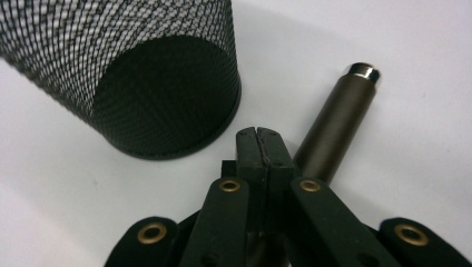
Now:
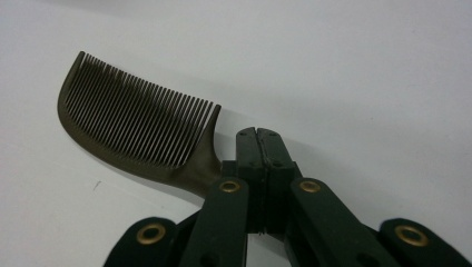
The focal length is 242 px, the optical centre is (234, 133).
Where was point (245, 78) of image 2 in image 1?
out of view
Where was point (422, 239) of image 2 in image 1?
on the gripper
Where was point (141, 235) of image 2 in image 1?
on the gripper
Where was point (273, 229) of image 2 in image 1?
on the gripper
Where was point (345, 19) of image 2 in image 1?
out of view
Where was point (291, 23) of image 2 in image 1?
out of view
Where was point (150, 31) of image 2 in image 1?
out of view
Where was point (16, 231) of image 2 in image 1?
out of view
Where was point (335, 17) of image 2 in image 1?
out of view
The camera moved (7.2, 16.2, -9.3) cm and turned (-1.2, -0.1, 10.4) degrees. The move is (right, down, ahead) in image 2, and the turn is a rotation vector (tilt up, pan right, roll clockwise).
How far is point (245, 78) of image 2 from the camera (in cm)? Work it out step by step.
In image 1: out of view, so can't triangulate
Estimated depth ≈ 15.1 cm
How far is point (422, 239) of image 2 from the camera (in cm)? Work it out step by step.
In image 1: it moves with the camera, so can't triangulate
Estimated depth ≈ 5.4 cm
